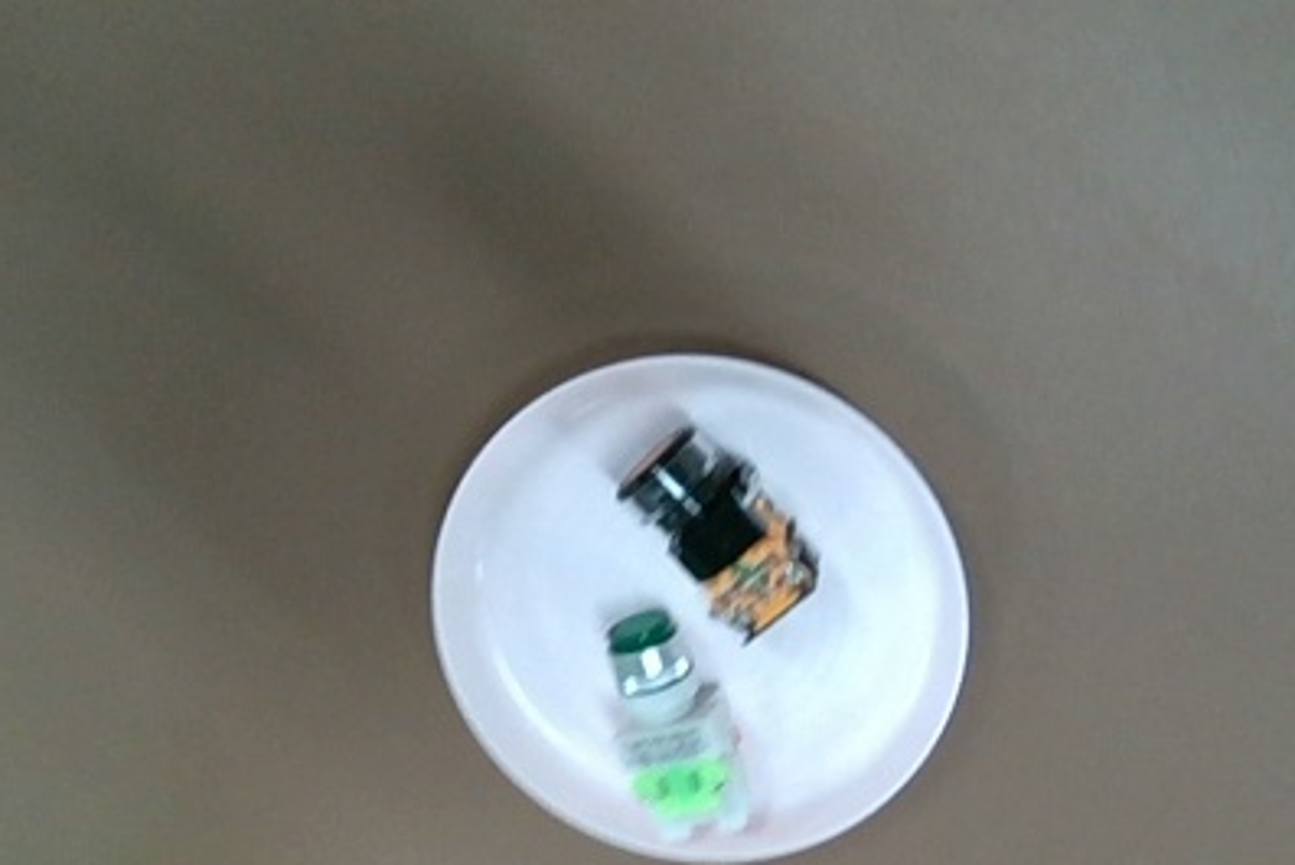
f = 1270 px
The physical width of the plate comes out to 18.1 centimetres.
